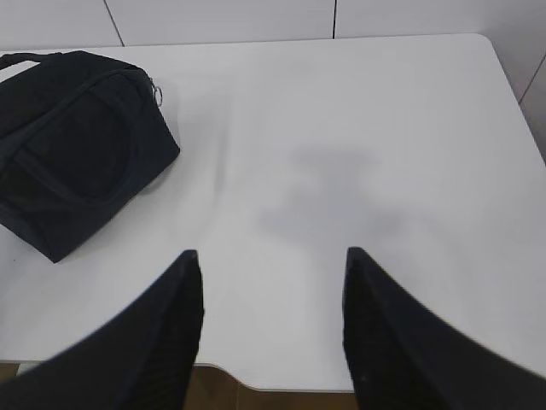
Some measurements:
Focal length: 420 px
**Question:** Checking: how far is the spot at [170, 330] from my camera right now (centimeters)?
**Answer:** About 8.6 cm from the camera.

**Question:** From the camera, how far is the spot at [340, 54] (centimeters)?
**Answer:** Approximately 78.2 cm.

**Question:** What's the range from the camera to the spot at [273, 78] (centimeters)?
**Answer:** 75.7 cm or so.

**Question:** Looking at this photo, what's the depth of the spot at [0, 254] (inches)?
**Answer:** Looks like 23.1 in.

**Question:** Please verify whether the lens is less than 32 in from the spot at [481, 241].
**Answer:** yes

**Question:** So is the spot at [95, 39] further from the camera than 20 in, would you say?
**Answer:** yes

